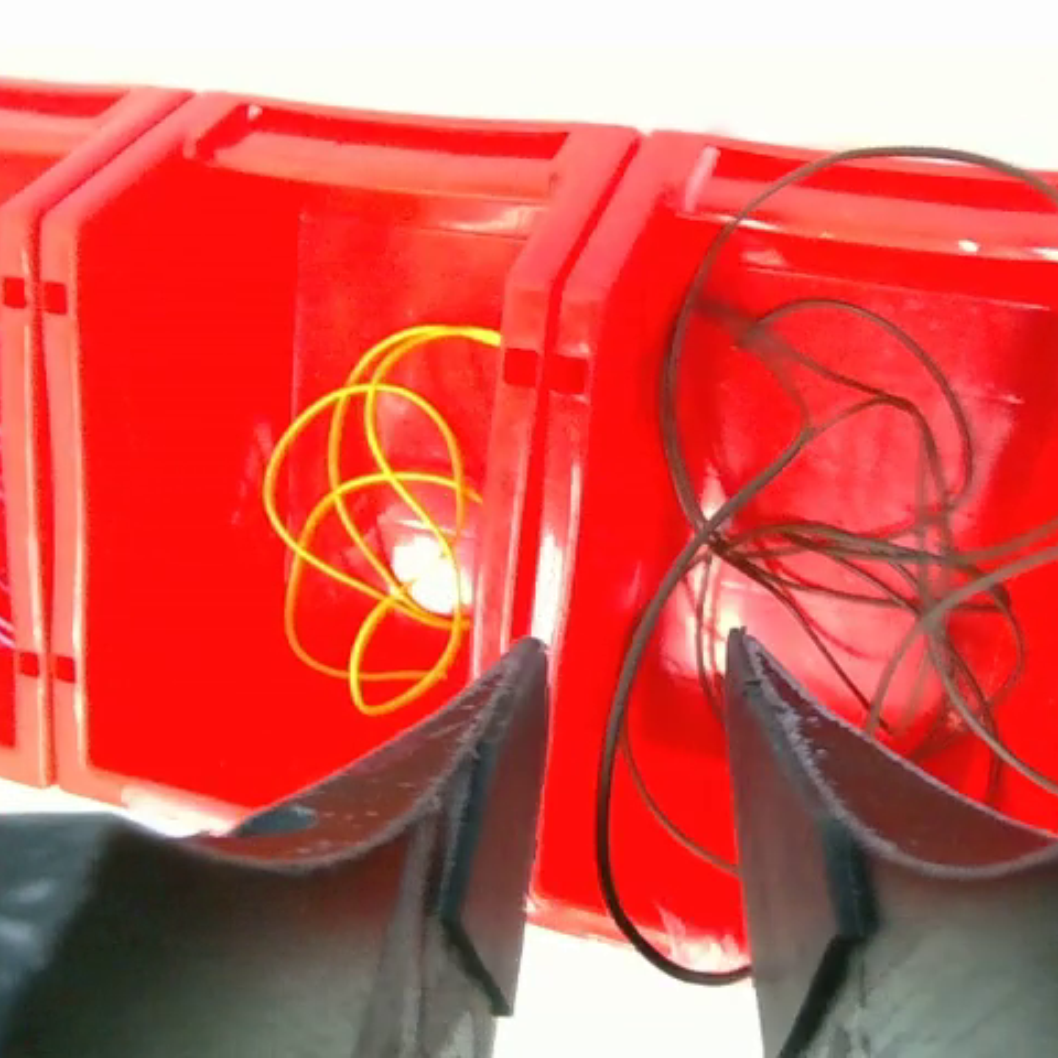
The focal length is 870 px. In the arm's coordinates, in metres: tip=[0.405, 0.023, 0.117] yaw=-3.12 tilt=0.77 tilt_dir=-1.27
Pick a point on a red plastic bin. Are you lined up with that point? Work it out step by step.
Red plastic bin: at (265, 236)
Spot straight below the gripper: (730, 561)
Error right in the picture ≈ -0.129 m
Error up in the picture ≈ 0.089 m
Picture right, in the arm's axes = (cos(yaw), sin(yaw)) = (cos(-3.12), sin(-3.12)) = (-1.000, -0.022)
Picture up, in the arm's axes = (-sin(yaw), cos(yaw)) = (0.022, -1.000)
Move = error right × picture right + error up × picture up = -0.129 × (-1.000, -0.022) + 0.089 × (0.022, -1.000) = (0.131, -0.086) m
Goal = tip + move = (0.405, 0.023) + (0.131, -0.086) = (0.536, -0.063) m
Distance to move = √(0.131² + (-0.086)²) = 0.157 m
Lined up (within 0.02 m)? 0.157 ≥ 0.02, so no
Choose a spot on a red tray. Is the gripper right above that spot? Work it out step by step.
Red tray: at (29, 142)
Spot straight below the gripper: (730, 561)
Error right in the picture ≈ -0.176 m
Error up in the picture ≈ 0.109 m
Picture right, in the arm's axes = (cos(yaw), sin(yaw)) = (cos(-3.12), sin(-3.12)) = (-1.000, -0.022)
Picture up, in the arm's axes = (-sin(yaw), cos(yaw)) = (0.022, -1.000)
Move = error right × picture right + error up × picture up = -0.176 × (-1.000, -0.022) + 0.109 × (0.022, -1.000) = (0.178, -0.105) m
Goal = tip + move = (0.405, 0.023) + (0.178, -0.105) = (0.583, -0.082) m
Distance to move = √(0.178² + (-0.105)²) = 0.207 m
Lined up (within 0.02 m)? 0.207 ≥ 0.02, so no
